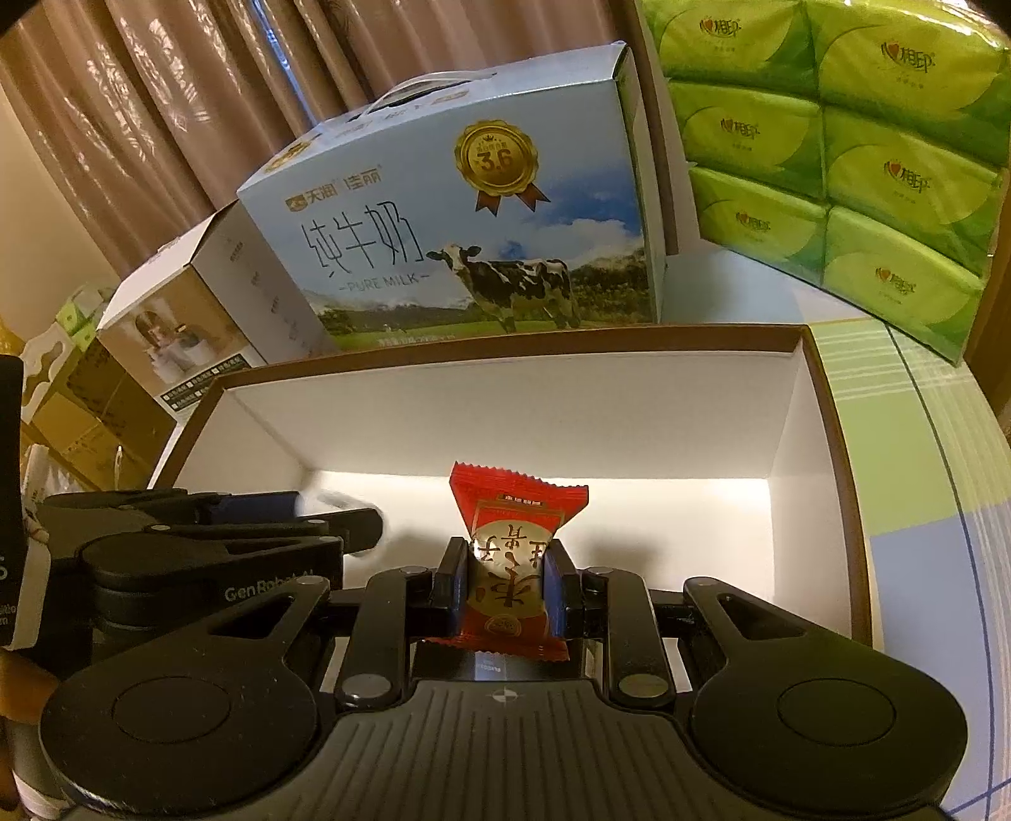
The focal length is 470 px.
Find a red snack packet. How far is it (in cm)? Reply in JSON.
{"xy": [510, 511], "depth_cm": 13.2}
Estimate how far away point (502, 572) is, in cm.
12.3
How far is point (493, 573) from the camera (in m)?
0.123
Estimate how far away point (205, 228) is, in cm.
29.8
